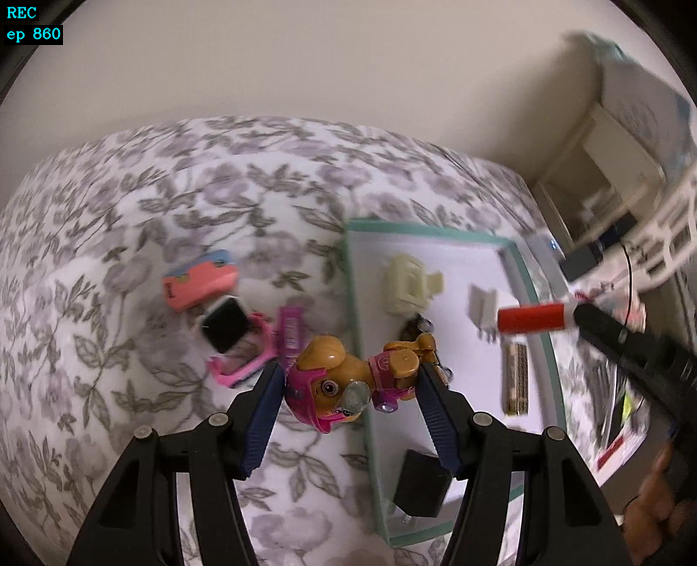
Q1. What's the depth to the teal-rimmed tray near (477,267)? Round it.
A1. 30 centimeters

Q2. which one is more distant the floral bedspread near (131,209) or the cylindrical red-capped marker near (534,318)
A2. the floral bedspread

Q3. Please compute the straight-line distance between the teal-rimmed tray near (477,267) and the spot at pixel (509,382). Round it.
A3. 14 centimeters

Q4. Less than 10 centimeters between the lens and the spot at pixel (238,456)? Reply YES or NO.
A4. YES

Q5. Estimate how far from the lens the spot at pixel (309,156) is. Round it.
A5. 33 centimeters

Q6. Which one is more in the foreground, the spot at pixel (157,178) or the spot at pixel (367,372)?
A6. the spot at pixel (367,372)

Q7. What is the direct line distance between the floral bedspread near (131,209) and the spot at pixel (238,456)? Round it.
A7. 34 centimeters

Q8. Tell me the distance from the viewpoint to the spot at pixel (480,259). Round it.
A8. 31 centimeters

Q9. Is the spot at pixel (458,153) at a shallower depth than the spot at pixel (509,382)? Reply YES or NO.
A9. NO

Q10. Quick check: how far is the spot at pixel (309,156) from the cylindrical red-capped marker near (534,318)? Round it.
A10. 33 centimeters

